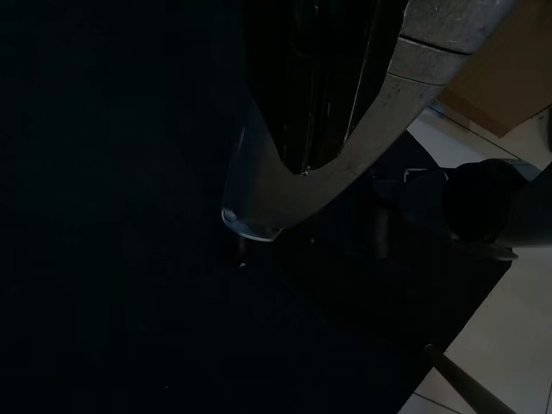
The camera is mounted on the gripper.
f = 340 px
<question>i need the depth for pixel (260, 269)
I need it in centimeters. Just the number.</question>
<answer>61.9</answer>
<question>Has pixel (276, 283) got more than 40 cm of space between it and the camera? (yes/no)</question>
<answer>yes</answer>
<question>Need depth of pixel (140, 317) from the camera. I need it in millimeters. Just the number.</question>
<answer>558</answer>
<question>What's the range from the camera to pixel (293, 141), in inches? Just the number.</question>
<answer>3.3</answer>
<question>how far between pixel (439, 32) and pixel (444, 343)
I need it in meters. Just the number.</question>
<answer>0.729</answer>
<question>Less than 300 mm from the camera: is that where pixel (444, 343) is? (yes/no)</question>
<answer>no</answer>
